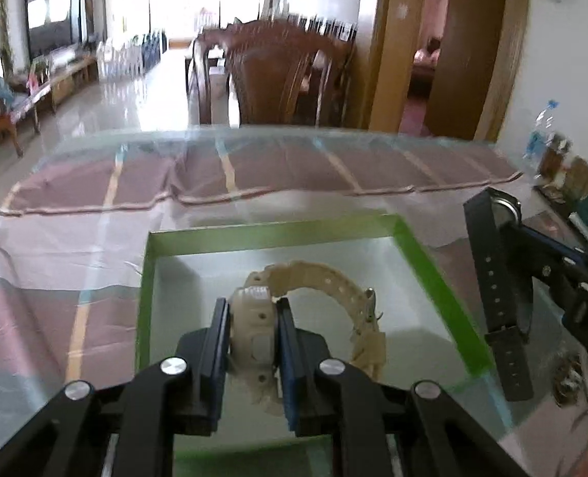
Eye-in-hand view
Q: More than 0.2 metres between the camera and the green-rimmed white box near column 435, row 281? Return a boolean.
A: true
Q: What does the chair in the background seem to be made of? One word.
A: Wood
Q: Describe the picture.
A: A black gripper holds a beige, curved band-like object over a white box with a green rim, on a table with a striped and checked covering.
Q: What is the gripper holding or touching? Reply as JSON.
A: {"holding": "beige curved band-like object"}
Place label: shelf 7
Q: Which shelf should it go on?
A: Shelf 7
